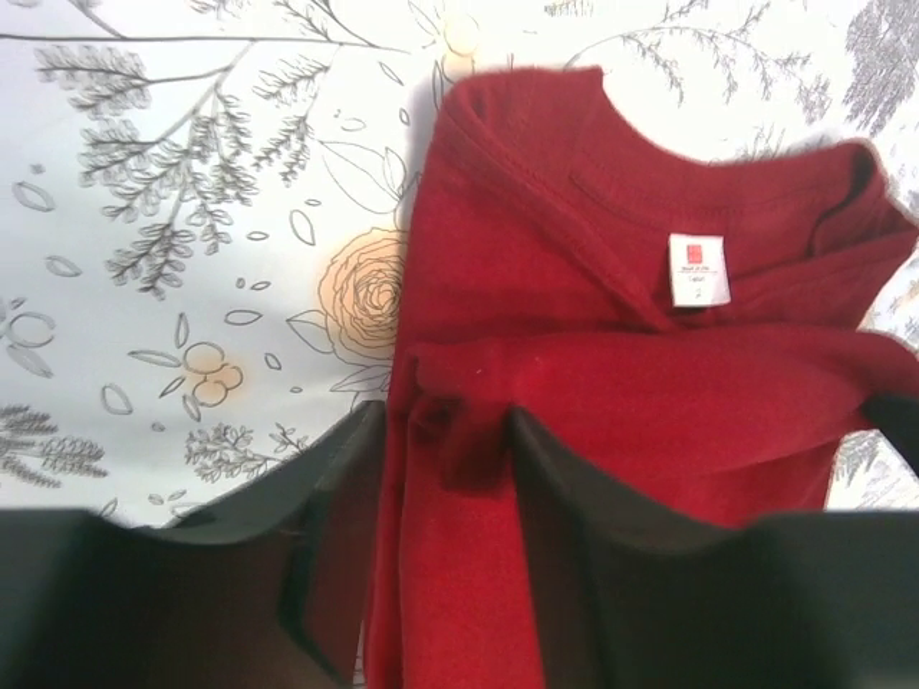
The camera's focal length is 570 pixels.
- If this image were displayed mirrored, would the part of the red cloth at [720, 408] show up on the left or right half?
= left
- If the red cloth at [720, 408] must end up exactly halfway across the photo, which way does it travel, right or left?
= left
